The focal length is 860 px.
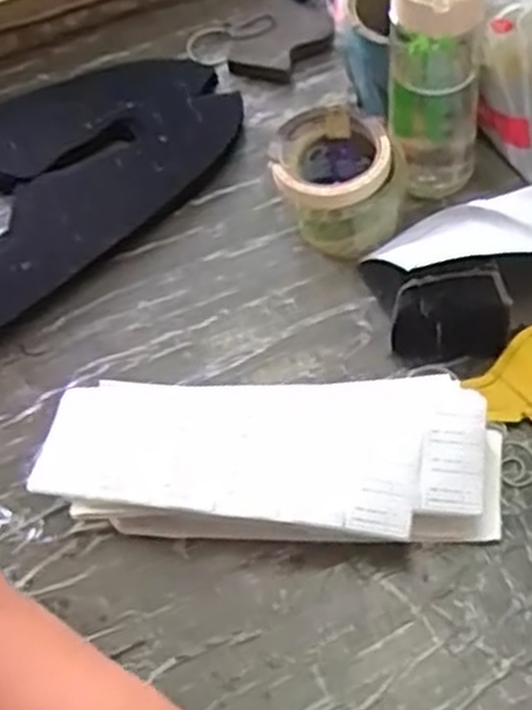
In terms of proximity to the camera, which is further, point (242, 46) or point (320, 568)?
point (242, 46)

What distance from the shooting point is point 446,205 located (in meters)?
0.729

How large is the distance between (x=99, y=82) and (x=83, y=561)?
452 mm

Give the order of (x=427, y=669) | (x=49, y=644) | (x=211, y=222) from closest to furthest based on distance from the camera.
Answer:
1. (x=49, y=644)
2. (x=427, y=669)
3. (x=211, y=222)

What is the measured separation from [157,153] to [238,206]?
0.273 feet

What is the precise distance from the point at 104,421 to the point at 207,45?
0.429m

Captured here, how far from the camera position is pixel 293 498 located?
56.0 centimetres

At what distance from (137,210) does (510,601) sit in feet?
1.416

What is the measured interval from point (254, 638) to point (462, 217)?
1.189 feet

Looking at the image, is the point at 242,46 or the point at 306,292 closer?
the point at 306,292

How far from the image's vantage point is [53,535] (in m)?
0.614

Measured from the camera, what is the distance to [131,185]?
0.751m

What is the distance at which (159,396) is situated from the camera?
62.8cm

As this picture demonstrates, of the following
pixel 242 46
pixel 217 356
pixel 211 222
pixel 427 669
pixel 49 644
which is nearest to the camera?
pixel 49 644

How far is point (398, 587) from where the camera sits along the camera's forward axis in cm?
56.4

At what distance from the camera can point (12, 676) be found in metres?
0.323

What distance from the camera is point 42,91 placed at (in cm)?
83.3

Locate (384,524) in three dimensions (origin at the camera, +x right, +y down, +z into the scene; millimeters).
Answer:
(77, 109, 547)

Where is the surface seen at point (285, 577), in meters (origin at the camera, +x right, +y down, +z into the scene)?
(0.015, 0.149, 0.579)

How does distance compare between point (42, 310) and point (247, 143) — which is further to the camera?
point (247, 143)

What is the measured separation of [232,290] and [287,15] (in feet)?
1.047

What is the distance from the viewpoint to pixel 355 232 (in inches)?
26.90

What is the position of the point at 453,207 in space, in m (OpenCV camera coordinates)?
(0.159, -0.124, 0.713)
